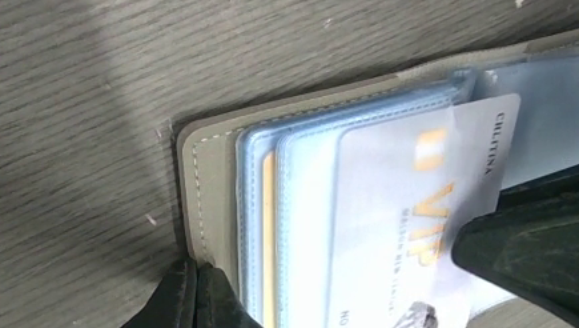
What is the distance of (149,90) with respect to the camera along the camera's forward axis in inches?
4.74

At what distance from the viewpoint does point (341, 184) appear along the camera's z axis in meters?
0.15

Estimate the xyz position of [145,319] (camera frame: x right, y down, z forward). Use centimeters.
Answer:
(-2.6, 2.8, 9.9)

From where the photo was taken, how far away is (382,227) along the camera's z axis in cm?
16.4

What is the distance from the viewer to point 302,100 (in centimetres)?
14.1

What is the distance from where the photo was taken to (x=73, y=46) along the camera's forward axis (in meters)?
0.11

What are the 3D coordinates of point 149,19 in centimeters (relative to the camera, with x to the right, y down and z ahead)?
(-2.8, -2.9, 11.4)

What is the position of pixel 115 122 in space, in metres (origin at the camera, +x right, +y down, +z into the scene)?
(-0.037, -0.009, 0.119)

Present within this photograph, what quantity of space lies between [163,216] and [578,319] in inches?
4.32

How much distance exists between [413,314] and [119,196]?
0.11 metres

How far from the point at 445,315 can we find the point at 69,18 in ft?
0.49

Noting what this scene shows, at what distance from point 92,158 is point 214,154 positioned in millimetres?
28

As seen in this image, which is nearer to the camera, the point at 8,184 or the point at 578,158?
the point at 8,184

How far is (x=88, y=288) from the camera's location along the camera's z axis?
133 millimetres

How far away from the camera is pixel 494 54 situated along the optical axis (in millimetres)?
169

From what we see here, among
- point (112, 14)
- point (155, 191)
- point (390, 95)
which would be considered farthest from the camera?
point (390, 95)

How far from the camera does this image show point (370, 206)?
15.9cm

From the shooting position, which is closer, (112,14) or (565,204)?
(112,14)

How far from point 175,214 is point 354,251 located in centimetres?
5.3

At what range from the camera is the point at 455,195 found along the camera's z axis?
17.4 centimetres

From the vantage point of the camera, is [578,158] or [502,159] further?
[578,158]

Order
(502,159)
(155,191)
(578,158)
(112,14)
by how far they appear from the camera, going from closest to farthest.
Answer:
(112,14), (155,191), (502,159), (578,158)
